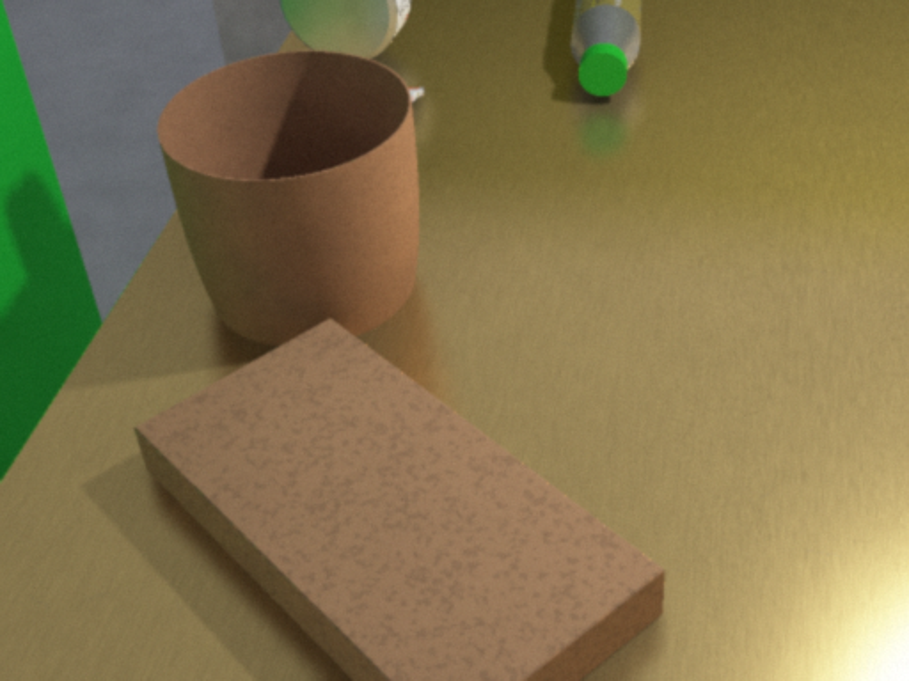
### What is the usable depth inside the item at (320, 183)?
Roughly 10.1 cm

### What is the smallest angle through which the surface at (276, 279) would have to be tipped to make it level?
Roughly 86 degrees

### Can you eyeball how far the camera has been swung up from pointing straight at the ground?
Roughly 50 degrees

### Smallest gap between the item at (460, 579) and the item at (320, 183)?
Roughly 0.9 cm

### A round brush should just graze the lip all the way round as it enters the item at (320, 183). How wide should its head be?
Roughly 12.2 cm

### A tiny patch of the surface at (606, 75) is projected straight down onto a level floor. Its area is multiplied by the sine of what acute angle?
Roughly 0 degrees

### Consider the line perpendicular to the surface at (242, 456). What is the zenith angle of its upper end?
Roughly 0 degrees

